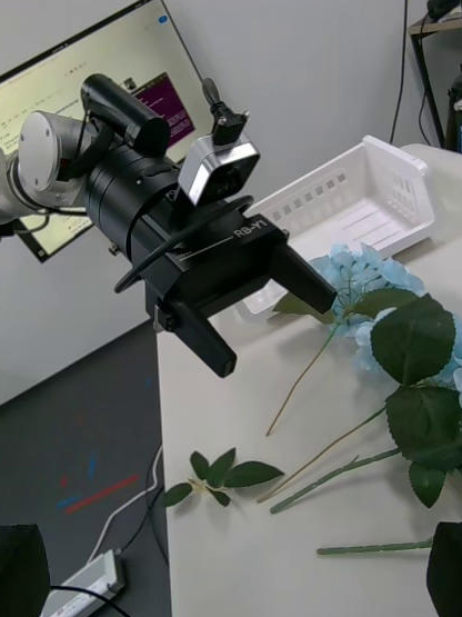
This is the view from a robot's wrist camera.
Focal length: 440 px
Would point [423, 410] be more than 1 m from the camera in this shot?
No
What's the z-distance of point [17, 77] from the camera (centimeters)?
Point [17, 77] sits about 172.3 cm away.
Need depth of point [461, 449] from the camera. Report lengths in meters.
It's roughly 0.393 m from the lens.
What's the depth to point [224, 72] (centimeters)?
It's about 215.0 cm away.
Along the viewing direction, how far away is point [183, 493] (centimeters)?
Maybe 54.5 cm.
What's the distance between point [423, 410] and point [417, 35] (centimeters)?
226.7 cm or so.
